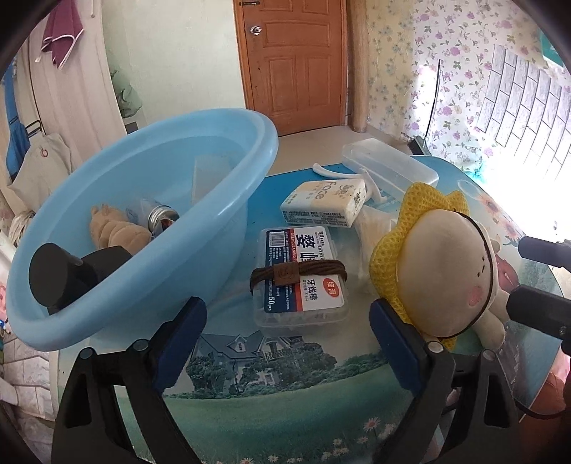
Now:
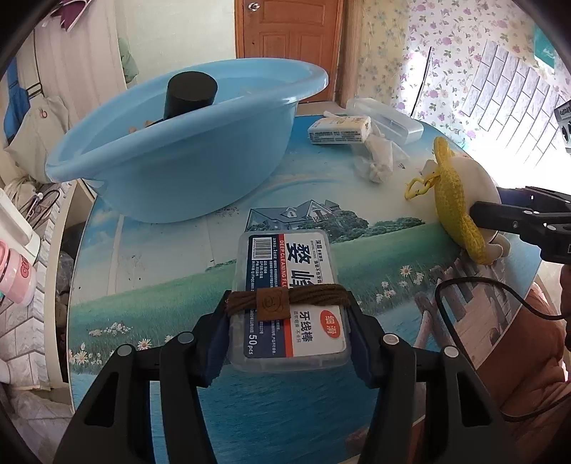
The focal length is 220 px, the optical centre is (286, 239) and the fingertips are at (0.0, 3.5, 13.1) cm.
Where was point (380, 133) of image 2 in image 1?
[381, 196]
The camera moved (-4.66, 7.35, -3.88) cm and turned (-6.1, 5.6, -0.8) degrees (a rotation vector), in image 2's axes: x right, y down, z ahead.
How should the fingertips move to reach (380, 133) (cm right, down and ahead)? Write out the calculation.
Same point in image 1: (381, 196)
Lens distortion: too large to triangulate
Depth by eye ≈ 23.8 cm
Right of the camera ≈ 12.0 cm
Down from the camera ≈ -13.5 cm
From the fingertips = (right, down, depth) - fingertips = (12.0, -13.5, 23.8) - (0.0, 3.5, 13.1) = (12.0, -17.0, 10.7) cm
Between the fingers? no
